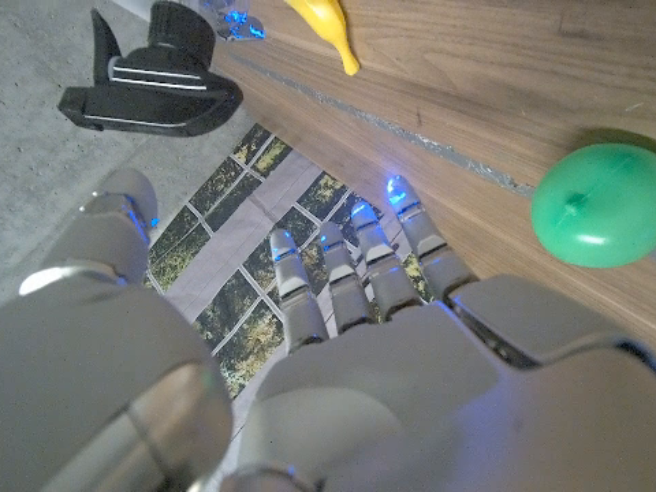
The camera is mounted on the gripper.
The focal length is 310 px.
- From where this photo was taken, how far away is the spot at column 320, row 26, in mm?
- 299 millimeters
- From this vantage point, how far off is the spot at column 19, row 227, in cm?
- 80.3 centimeters
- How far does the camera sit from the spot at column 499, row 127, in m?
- 0.246 meters
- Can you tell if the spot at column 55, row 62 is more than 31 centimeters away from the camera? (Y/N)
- Y
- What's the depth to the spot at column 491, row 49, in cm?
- 20.6 centimeters
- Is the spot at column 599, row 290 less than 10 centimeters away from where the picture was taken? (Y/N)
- N
